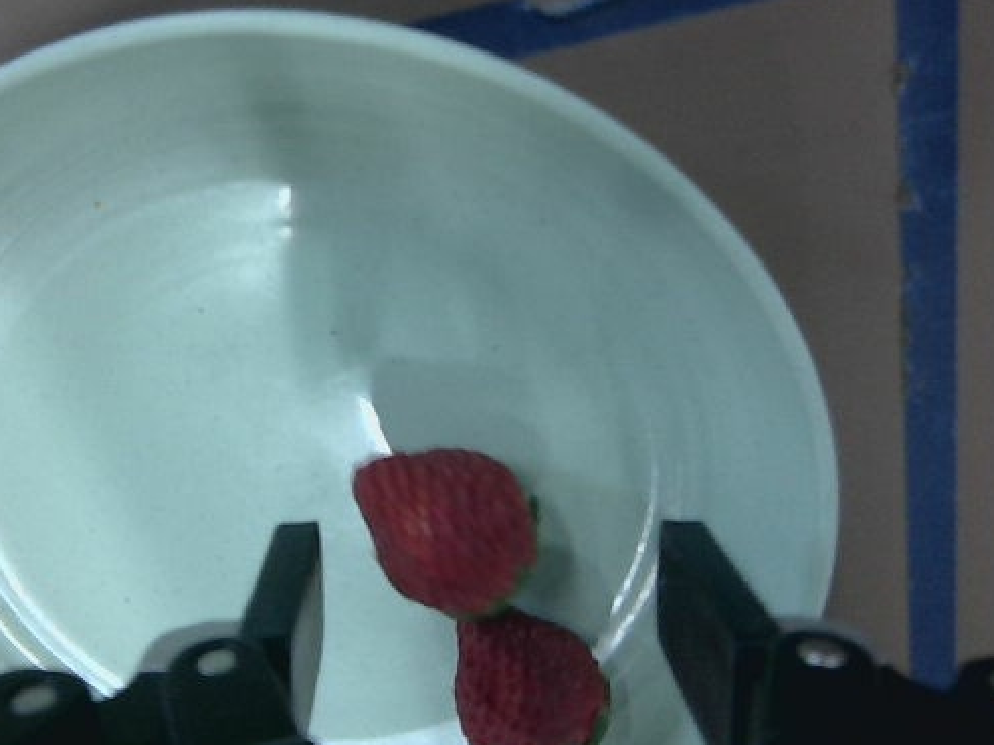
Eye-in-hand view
Q1. In the wrist camera image, does the strawberry at x=451, y=519 need to be moved right or left to be at the plate at x=190, y=265?
A1. left

Q2. Would you say the strawberry at x=451, y=519 is narrower than 22 mm?
A2. No

Q3. is the strawberry at x=451, y=519 down or up from the plate at x=190, y=265 in the frame
A3. down

